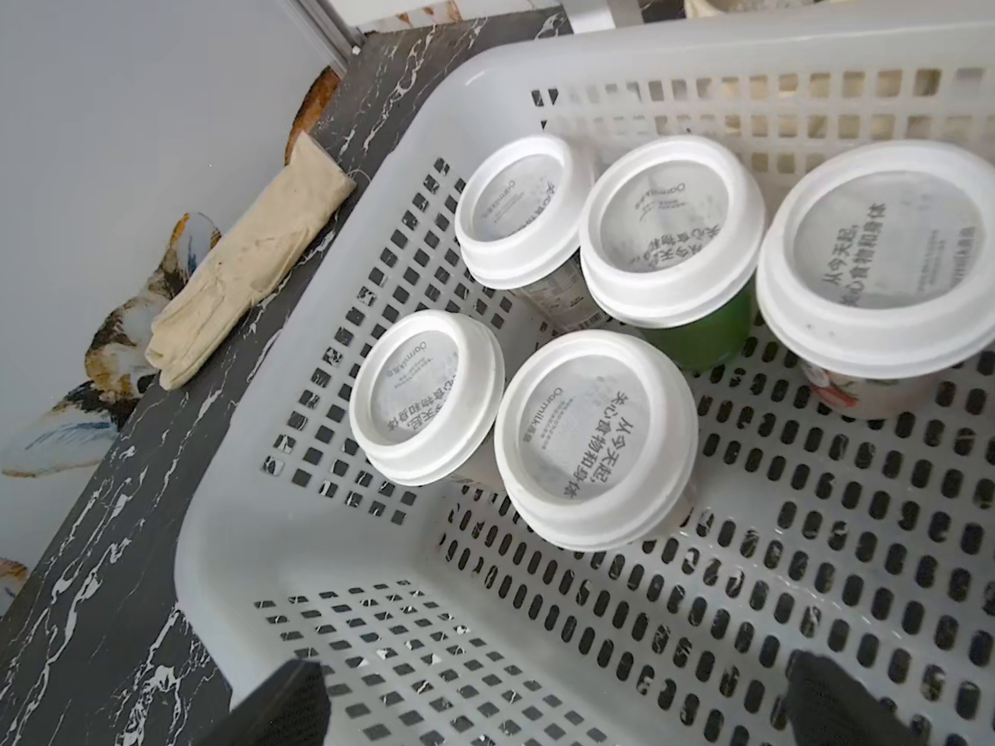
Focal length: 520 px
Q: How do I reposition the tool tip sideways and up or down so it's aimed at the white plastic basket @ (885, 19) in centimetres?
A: right 10.1 and up 11.0
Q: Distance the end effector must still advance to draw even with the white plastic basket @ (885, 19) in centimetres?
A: 13.2
